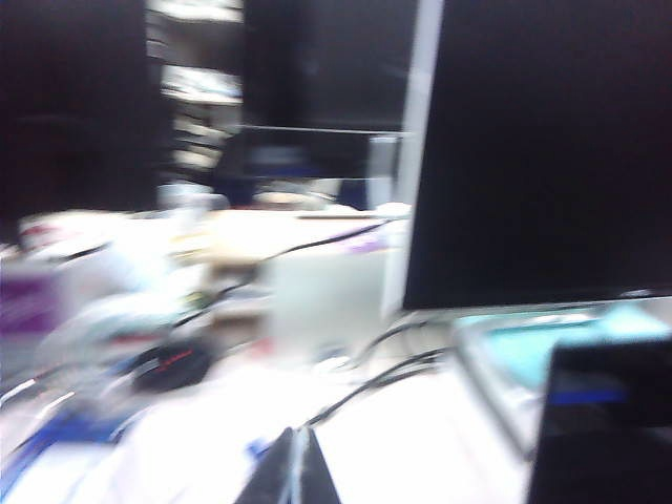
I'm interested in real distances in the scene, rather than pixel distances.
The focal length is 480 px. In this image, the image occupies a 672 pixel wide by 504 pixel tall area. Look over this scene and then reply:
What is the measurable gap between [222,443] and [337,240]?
0.946 feet

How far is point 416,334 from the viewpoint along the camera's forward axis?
0.658 metres

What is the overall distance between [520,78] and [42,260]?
1.717ft

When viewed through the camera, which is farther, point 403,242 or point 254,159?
point 254,159

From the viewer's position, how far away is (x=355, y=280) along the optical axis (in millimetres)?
612

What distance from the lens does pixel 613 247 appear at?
0.466 m

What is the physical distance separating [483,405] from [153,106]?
537 mm

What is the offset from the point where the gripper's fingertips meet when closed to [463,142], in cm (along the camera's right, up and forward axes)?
(10.6, 12.8, 29.4)

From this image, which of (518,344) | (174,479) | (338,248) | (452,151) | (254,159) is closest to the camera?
(452,151)

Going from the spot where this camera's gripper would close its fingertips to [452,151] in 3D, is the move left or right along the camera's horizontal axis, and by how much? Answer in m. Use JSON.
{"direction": "right", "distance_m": 0.097}

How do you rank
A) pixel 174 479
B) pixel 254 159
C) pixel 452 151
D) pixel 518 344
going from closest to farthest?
pixel 452 151
pixel 174 479
pixel 518 344
pixel 254 159

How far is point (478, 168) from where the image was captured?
40.1 cm

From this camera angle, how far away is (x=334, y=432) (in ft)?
1.787

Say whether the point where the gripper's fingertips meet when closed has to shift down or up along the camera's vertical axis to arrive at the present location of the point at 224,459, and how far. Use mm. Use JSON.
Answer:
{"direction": "down", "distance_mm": 170}

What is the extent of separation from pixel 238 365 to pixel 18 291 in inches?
10.63

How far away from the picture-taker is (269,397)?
1.939 feet

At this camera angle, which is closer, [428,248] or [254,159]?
[428,248]

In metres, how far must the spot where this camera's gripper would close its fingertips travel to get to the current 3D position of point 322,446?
0.461

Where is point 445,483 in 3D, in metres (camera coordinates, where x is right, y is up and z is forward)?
(0.103, -0.235, 0.488)

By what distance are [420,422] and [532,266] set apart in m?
0.237

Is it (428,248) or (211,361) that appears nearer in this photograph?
(428,248)

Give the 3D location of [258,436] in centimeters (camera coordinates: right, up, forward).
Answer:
(-9.6, -20.4, 53.2)

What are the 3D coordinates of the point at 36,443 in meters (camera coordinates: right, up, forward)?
(-0.309, -0.191, 0.477)

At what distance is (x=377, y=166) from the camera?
73.9 cm

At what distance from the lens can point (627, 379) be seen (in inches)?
13.51

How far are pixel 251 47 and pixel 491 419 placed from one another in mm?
557

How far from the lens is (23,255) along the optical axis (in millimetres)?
549
